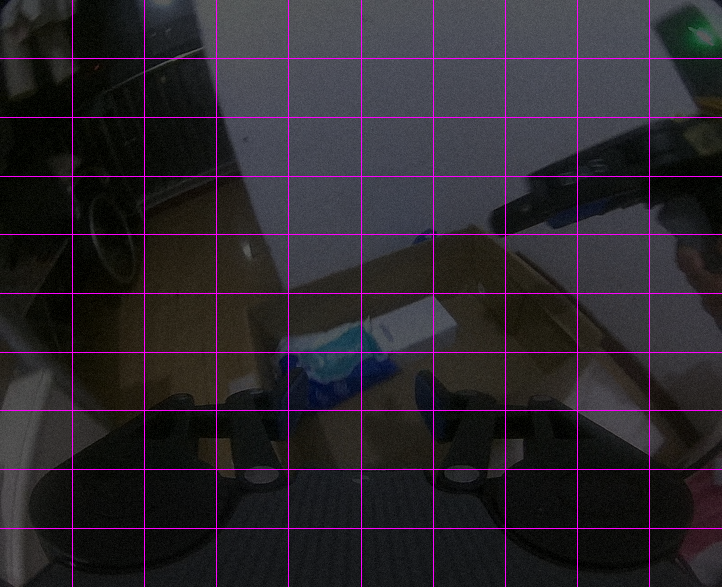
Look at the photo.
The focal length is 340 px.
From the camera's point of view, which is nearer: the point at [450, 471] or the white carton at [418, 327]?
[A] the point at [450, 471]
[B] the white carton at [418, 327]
[A] the point at [450, 471]
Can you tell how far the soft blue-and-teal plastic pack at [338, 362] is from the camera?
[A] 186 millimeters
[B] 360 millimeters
[B] 360 millimeters
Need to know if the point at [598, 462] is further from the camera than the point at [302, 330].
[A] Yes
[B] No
[B] No
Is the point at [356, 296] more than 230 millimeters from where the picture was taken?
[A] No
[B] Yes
[B] Yes
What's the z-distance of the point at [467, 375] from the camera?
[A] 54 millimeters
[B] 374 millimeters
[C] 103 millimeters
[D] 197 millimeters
[B] 374 millimeters
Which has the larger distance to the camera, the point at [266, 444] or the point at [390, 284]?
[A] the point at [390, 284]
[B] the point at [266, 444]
[A] the point at [390, 284]
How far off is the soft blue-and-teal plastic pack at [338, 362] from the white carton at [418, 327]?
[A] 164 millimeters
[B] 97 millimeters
[B] 97 millimeters
